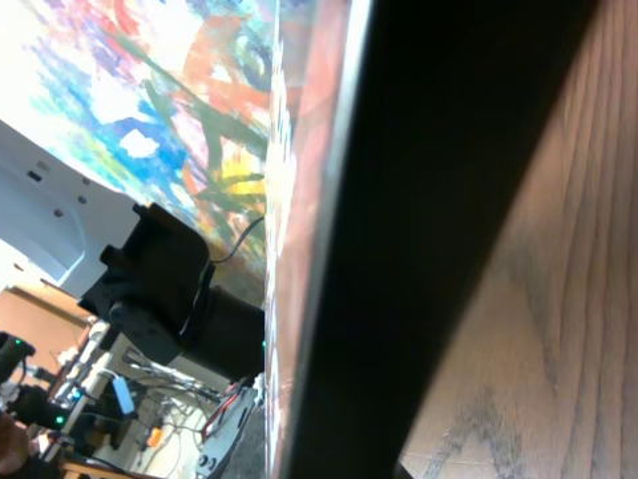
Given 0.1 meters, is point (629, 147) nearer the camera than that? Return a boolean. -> false
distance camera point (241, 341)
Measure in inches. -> about 13.0 inches
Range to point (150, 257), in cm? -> about 29.8 centimeters
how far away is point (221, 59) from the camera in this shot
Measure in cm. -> about 86.3 centimeters
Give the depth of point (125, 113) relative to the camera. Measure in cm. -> about 110.7 centimeters
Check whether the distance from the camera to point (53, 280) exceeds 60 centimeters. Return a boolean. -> false
